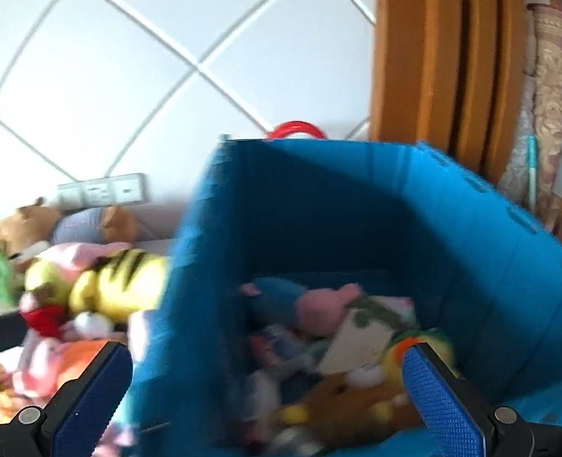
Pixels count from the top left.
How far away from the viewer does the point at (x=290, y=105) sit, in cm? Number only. 80.5
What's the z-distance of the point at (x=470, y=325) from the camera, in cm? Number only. 41.7
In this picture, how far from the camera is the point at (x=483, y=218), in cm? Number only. 41.1
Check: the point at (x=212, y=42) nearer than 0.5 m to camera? No.
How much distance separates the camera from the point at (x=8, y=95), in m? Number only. 0.589
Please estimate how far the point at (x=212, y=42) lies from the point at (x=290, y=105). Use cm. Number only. 25.5
